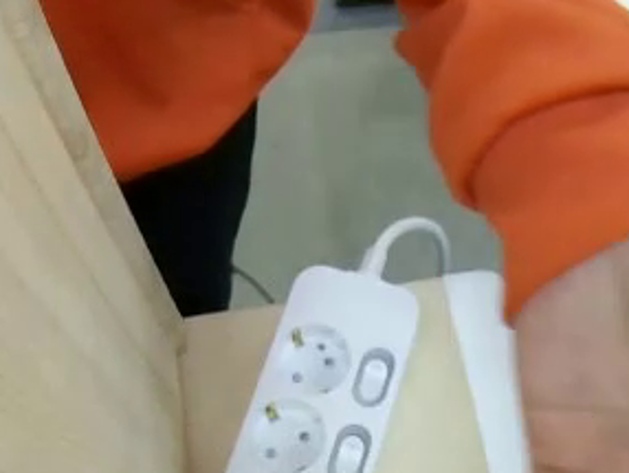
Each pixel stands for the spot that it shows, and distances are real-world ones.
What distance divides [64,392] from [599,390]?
15.8 cm

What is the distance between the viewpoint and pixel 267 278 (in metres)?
1.52

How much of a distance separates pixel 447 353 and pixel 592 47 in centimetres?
23.6

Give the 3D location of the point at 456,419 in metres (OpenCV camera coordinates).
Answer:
(0.076, 0.098, 0.420)

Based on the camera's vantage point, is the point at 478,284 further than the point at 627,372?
Yes

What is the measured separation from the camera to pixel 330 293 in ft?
1.37

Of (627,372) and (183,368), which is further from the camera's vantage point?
(183,368)

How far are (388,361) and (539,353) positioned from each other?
0.17 m

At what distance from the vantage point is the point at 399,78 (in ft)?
5.81

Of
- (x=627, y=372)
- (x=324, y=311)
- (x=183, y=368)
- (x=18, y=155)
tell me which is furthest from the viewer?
(x=183, y=368)

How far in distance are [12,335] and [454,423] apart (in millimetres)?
293

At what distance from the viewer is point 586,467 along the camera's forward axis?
22.9cm

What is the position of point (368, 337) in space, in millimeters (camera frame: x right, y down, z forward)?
(27, 51, 405)

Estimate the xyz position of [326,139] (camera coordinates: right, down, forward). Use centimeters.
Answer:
(2.3, -20.5, 168.4)

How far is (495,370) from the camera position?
0.43m

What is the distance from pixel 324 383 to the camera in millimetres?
394

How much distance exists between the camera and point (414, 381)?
43.1 cm

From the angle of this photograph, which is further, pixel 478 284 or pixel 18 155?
pixel 478 284

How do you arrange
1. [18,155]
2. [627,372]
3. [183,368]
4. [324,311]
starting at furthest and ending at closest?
[183,368], [324,311], [627,372], [18,155]

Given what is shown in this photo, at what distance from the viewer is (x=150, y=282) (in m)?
0.37

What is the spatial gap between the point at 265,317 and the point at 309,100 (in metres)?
1.32

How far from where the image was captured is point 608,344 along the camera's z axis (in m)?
0.23

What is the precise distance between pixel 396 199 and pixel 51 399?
1432mm
